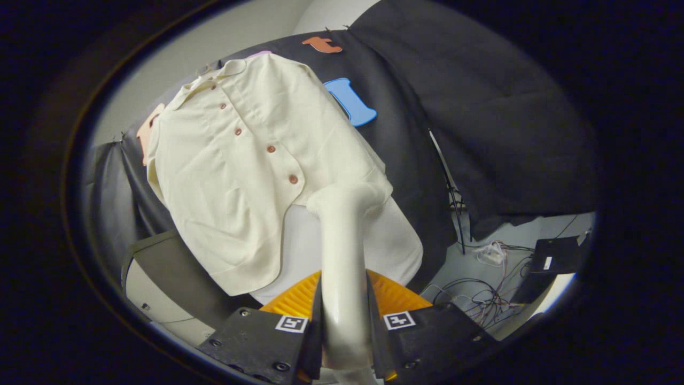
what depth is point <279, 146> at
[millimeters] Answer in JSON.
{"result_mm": 276}

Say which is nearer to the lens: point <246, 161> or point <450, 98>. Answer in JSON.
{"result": "point <246, 161>"}

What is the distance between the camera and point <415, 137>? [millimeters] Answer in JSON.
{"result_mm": 723}

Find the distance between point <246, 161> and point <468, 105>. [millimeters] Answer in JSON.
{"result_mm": 896}

